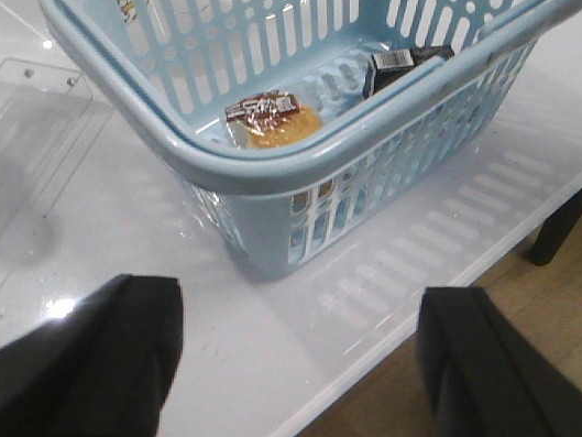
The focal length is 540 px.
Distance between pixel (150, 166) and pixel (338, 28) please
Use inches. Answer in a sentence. Measured point to point, pixel (150, 166) and pixel (338, 28) are 8.7 in apart.
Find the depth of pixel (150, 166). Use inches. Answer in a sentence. From where the picture was taken, pixel (150, 166) is about 18.6 in away.
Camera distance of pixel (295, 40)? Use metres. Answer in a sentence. The camera is separated from pixel (295, 40) by 0.490 m.
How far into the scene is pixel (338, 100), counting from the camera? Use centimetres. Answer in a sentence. The camera is separated from pixel (338, 100) by 49.5 cm.
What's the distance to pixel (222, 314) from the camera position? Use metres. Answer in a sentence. The camera is separated from pixel (222, 314) by 0.398 m.
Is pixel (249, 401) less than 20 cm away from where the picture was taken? no
